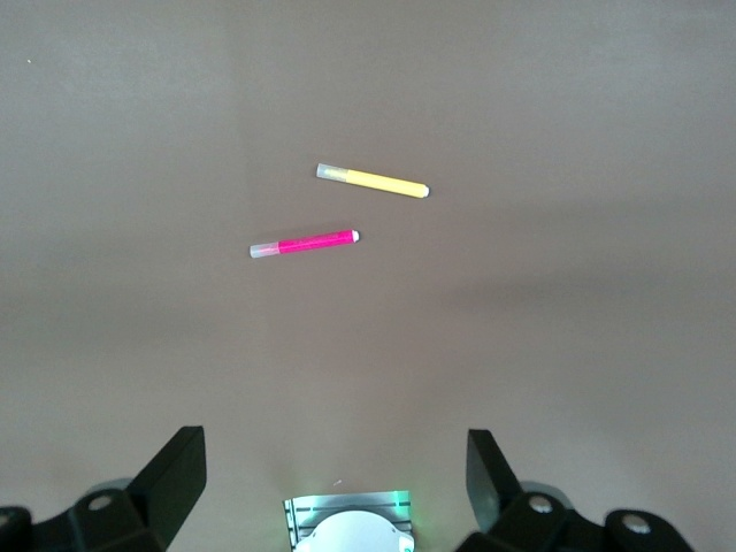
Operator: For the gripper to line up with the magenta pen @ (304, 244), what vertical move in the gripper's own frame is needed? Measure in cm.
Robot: Up by 5.6 cm
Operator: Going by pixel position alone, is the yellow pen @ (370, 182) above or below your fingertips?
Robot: Above
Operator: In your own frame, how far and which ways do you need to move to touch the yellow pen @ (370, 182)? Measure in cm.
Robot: Right by 1.4 cm, up by 12.9 cm and forward by 37.8 cm
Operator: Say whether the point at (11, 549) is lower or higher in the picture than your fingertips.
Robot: Lower
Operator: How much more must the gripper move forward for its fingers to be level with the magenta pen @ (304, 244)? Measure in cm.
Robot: 39.6 cm
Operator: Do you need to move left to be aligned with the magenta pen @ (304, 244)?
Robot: Yes
